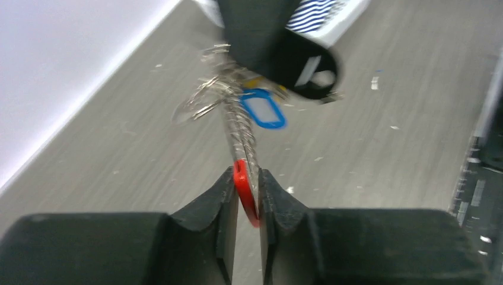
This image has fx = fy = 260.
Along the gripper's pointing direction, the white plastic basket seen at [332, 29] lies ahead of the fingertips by two hundred ninety-four millimetres.
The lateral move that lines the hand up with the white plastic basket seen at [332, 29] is one hundred twenty-four millimetres to the right.
